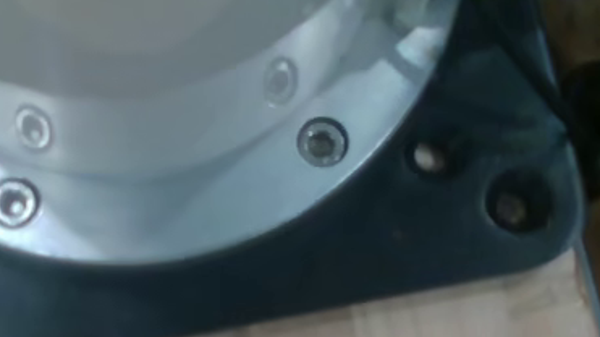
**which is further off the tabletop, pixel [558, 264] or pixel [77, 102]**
pixel [77, 102]

